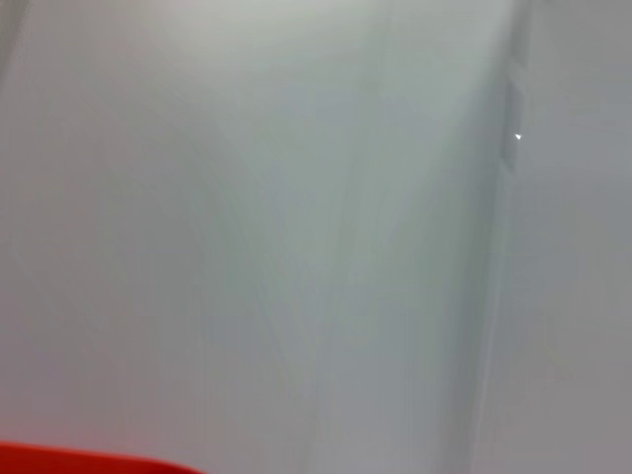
depth of the spot at pixel (293, 271) - 636 millimeters
depth of the spot at pixel (97, 33) - 477 millimeters
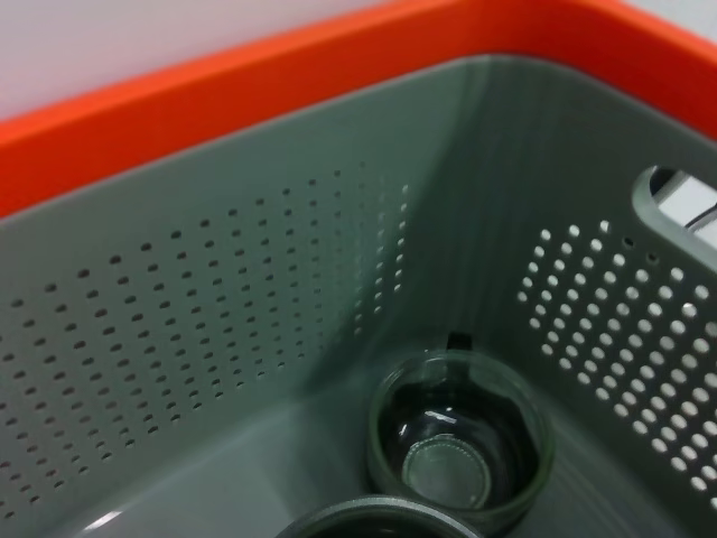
depth of the teacup at (463, 443) - 336 millimeters
depth of the spot at pixel (567, 174) - 269 millimeters
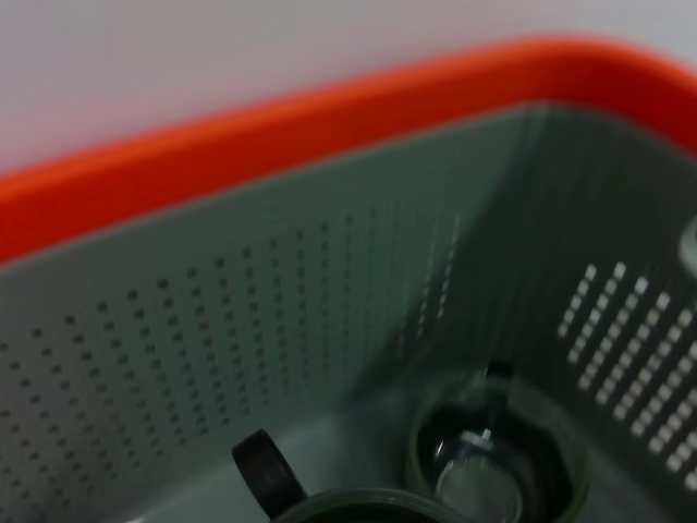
depth of the cup at (490, 471) - 335 millimeters
depth of the spot at pixel (254, 331) - 271 millimeters
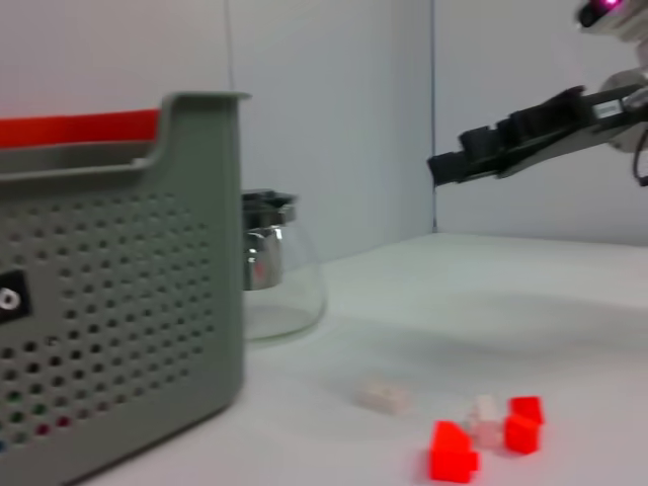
depth of the red blocks at (452, 454) - 302 millimeters
depth of the spot at pixel (617, 391) - 391 millimeters
